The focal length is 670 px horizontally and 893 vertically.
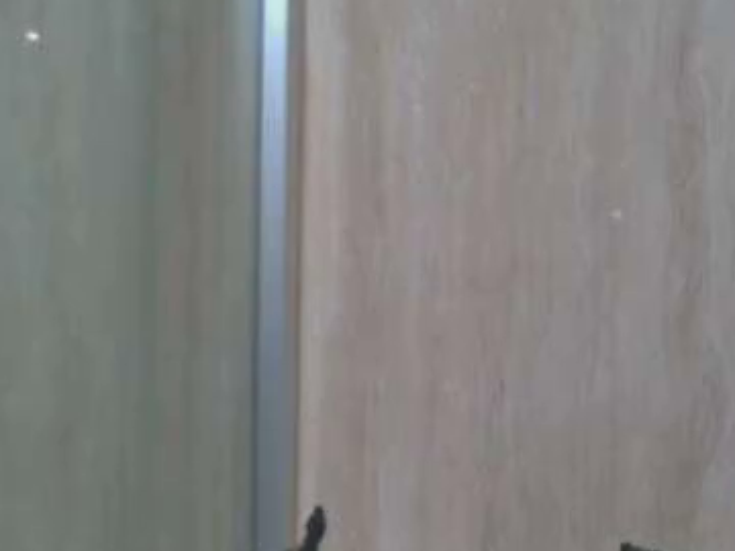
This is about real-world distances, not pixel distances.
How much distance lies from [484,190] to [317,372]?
0.635 feet

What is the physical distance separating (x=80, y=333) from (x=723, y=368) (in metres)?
0.594

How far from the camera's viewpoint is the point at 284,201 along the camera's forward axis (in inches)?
22.89

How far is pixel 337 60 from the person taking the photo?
61.7 cm

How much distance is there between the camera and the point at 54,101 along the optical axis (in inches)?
26.45

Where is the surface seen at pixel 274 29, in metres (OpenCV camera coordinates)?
(-0.076, -0.154, 0.587)

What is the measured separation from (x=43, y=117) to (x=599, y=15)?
520 mm

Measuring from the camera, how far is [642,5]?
0.587 metres

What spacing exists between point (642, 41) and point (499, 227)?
180 mm

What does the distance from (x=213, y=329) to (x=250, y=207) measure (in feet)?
0.296

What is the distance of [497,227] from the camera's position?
1.941ft

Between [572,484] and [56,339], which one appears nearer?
[572,484]

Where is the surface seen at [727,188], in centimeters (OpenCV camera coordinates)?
(32.4, -6.0, 56.8)

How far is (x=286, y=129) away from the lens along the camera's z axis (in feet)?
1.922

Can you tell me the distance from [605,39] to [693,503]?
0.324m

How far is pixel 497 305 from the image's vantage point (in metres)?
0.587

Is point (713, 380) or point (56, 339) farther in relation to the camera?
point (56, 339)

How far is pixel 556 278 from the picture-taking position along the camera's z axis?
1.911 feet

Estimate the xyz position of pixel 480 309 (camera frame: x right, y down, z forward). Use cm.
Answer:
(10.2, 2.3, 58.8)

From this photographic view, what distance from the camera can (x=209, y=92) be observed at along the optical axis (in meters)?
0.626
